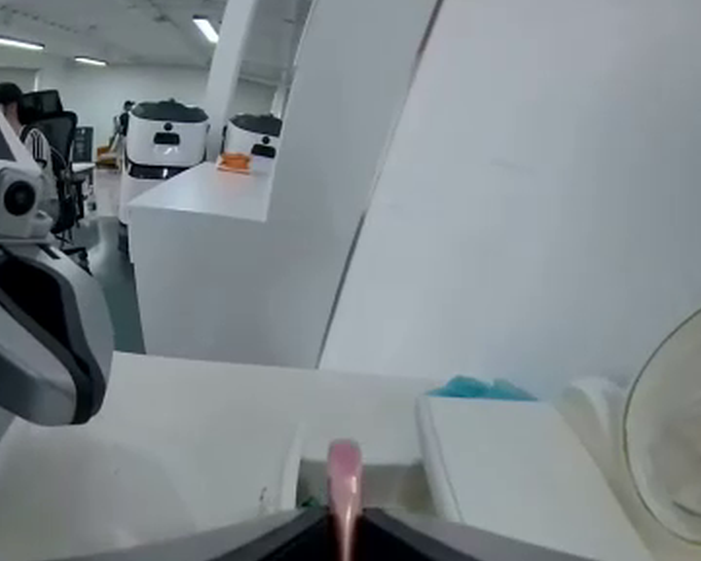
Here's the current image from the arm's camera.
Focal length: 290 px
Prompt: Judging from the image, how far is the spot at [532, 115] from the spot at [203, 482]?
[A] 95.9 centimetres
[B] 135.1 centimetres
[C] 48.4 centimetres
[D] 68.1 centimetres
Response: [C]

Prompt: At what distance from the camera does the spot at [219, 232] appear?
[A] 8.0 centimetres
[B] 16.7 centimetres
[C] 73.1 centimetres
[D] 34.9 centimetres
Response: [C]

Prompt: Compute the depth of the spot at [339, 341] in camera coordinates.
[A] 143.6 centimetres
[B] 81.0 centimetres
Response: [B]

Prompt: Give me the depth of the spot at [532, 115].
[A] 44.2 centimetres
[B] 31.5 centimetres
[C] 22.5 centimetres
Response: [B]

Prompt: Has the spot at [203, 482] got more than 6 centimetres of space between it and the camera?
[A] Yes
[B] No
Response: [A]

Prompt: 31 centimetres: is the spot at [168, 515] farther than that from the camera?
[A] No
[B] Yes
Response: [A]

